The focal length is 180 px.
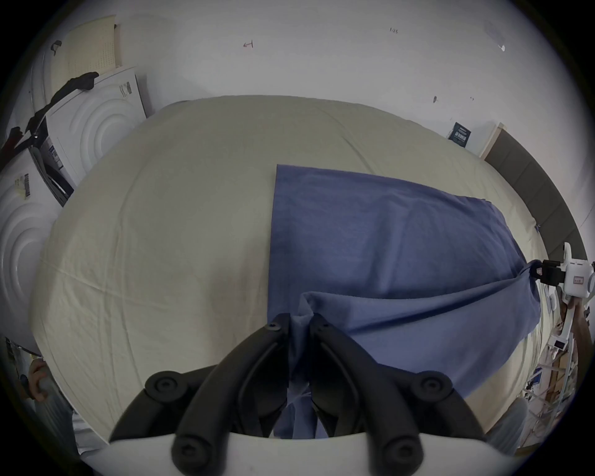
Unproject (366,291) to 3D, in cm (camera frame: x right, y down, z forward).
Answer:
(6.9, 5.3, 16.3)

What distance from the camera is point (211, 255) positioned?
0.563 ft

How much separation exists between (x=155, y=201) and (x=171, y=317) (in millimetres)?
178

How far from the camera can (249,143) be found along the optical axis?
0.298m

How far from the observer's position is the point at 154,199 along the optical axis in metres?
0.208

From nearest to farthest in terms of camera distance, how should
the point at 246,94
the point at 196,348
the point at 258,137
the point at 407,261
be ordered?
1. the point at 196,348
2. the point at 407,261
3. the point at 258,137
4. the point at 246,94

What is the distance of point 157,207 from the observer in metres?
0.201

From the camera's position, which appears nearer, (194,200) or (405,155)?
(194,200)

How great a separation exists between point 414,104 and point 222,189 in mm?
1058

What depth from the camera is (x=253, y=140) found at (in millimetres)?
308

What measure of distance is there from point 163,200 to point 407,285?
342 millimetres

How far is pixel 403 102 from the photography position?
2.073 feet

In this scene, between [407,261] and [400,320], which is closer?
[400,320]

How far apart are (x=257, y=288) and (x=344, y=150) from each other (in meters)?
0.295

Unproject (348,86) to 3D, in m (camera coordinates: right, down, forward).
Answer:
(0.247, -0.735, 0.621)

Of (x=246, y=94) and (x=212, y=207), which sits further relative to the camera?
(x=246, y=94)

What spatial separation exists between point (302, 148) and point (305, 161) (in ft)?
0.147

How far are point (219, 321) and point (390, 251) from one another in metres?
0.193

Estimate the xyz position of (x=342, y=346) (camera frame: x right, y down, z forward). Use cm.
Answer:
(2.0, 4.9, 6.9)

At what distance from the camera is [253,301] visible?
0.152 metres

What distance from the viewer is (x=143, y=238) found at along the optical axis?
6.80 inches

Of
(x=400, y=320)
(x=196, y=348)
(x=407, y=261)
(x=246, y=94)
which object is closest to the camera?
(x=196, y=348)

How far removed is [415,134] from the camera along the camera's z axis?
49.0 cm
